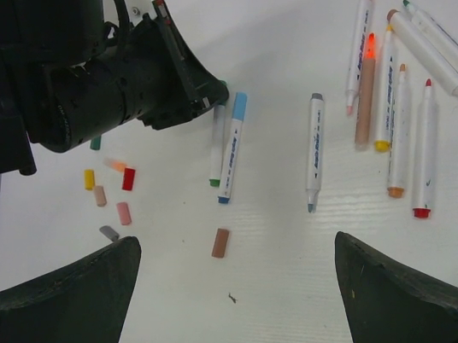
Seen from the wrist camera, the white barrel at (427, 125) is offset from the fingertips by 15cm to the right.
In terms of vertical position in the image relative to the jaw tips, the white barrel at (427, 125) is further up.
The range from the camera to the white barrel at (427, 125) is 26cm.
